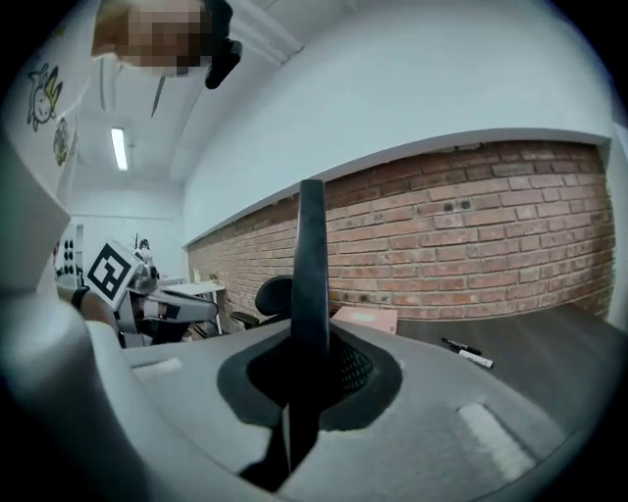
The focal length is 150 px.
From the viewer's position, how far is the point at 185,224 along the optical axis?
2237 mm

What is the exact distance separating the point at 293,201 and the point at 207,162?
1.715 metres

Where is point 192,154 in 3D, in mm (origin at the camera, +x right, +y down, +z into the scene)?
(-2154, -1596, 1938)

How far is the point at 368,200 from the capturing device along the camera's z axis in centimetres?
62.6

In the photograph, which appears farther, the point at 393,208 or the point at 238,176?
the point at 238,176

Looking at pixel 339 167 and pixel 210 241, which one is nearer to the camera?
pixel 339 167

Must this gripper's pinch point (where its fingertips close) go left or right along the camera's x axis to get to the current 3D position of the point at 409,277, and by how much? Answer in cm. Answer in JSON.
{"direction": "right", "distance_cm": 38.4}

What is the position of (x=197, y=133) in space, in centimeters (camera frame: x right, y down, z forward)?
(-181.1, -171.7, 161.1)

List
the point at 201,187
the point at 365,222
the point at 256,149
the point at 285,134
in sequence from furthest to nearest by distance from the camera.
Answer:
the point at 201,187
the point at 256,149
the point at 285,134
the point at 365,222

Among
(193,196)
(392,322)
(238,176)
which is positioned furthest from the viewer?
(193,196)

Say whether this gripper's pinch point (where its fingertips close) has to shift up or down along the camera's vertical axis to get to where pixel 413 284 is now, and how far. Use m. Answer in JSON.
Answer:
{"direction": "down", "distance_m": 0.106}

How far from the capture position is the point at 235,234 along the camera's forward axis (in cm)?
130.0

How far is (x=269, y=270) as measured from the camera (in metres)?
1.010

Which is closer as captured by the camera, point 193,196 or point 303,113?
point 303,113

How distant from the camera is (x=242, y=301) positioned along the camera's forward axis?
1.251m

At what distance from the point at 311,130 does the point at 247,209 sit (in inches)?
25.79

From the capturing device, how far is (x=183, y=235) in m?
2.425

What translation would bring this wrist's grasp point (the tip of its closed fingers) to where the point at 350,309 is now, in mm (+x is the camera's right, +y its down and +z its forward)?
(156, 218, 481)

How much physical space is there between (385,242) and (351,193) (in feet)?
0.897

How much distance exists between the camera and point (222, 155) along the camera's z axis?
1.273 meters

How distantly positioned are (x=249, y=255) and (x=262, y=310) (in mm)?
838

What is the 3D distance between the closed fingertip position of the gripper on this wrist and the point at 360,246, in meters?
0.584

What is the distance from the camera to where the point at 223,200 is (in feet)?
3.908

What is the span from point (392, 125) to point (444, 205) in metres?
0.357

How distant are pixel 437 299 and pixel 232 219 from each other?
1441 mm

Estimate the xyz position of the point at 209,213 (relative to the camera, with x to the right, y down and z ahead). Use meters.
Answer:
(-1.154, -0.346, 1.411)

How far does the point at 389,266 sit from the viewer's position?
0.578 metres
